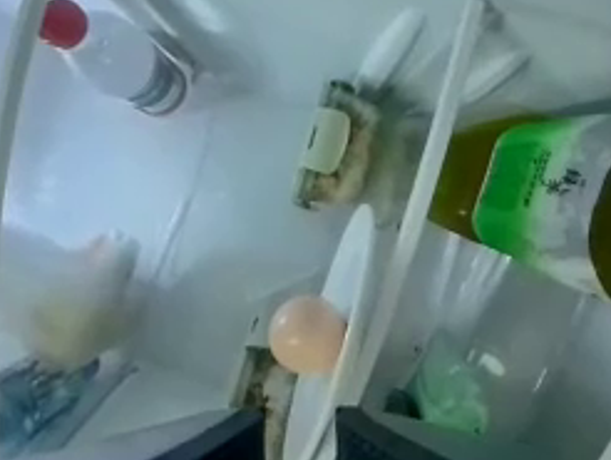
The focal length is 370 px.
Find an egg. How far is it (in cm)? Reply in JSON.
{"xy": [306, 336], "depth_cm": 18.5}
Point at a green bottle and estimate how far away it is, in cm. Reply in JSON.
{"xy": [592, 220], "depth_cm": 13.8}
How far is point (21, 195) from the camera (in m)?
0.431
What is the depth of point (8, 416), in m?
0.235
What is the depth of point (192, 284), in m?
0.456
